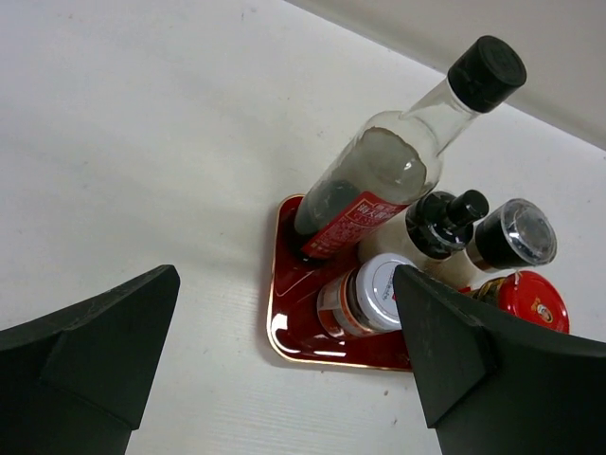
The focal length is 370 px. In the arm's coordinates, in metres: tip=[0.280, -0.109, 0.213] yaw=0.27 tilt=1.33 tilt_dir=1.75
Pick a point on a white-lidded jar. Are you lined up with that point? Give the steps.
White-lidded jar: at (356, 303)
Going straight down, the gripper lands at: (203, 343)
Offset right in the image ≈ 0.104 m
Offset up in the image ≈ 0.025 m
Image right, in the arm's axes = (cos(yaw), sin(yaw)) = (cos(0.27), sin(0.27)) = (0.964, 0.267)
Image up, in the arm's axes = (-sin(yaw), cos(yaw)) = (-0.267, 0.964)
Move = offset right · image right + offset up · image up = 0.104 · (0.964, 0.267) + 0.025 · (-0.267, 0.964) = (0.094, 0.052) m
Target = tip + move = (0.280, -0.109) + (0.094, 0.052) = (0.374, -0.057) m
Distance to move = √(0.094² + 0.052²) = 0.107 m
Lined up (within 0.02 m)? 0.107 ≥ 0.02, so no
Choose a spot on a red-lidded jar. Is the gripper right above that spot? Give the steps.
Red-lidded jar: at (523, 294)
Going straight down, the gripper lands at: (203, 343)
Offset right in the image ≈ 0.216 m
Offset up in the image ≈ 0.028 m
Image right, in the arm's axes = (cos(yaw), sin(yaw)) = (cos(0.27), sin(0.27)) = (0.964, 0.267)
Image up, in the arm's axes = (-sin(yaw), cos(yaw)) = (-0.267, 0.964)
Move = offset right · image right + offset up · image up = 0.216 · (0.964, 0.267) + 0.028 · (-0.267, 0.964) = (0.201, 0.085) m
Target = tip + move = (0.280, -0.109) + (0.201, 0.085) = (0.481, -0.024) m
Distance to move = √(0.201² + 0.085²) = 0.218 m
Lined up (within 0.02 m)? 0.218 ≥ 0.02, so no
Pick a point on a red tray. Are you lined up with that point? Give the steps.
Red tray: at (297, 336)
Going straight down, the gripper lands at: (203, 343)
Offset right in the image ≈ 0.085 m
Offset up in the image ≈ 0.010 m
Image right, in the arm's axes = (cos(yaw), sin(yaw)) = (cos(0.27), sin(0.27)) = (0.964, 0.267)
Image up, in the arm's axes = (-sin(yaw), cos(yaw)) = (-0.267, 0.964)
Move = offset right · image right + offset up · image up = 0.085 · (0.964, 0.267) + 0.010 · (-0.267, 0.964) = (0.079, 0.032) m
Target = tip + move = (0.280, -0.109) + (0.079, 0.032) = (0.359, -0.077) m
Distance to move = √(0.079² + 0.032²) = 0.085 m
Lined up (within 0.02 m)? 0.085 ≥ 0.02, so no
